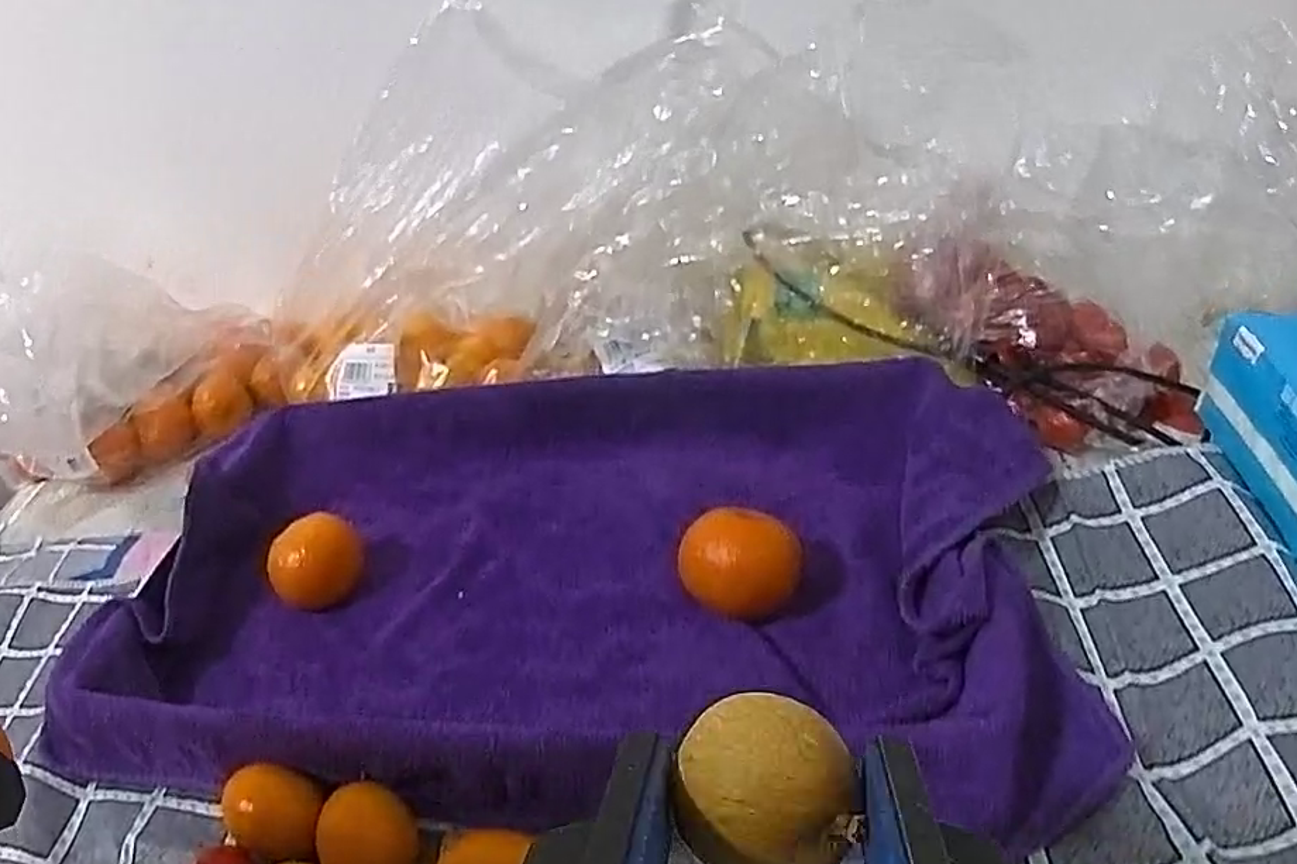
If the two were slid sideways, each keeping its distance from the camera, until they overlapped in the picture, which of the orange seen at x=738, y=556 or the yellowish round fruit seen at x=761, y=773 would be partly hidden?
Answer:
the orange
If this were one lens of a stereo pair, which would show the larger disparity between left and right images: the yellowish round fruit seen at x=761, y=773 or the orange seen at x=738, y=556?
Answer:
the yellowish round fruit
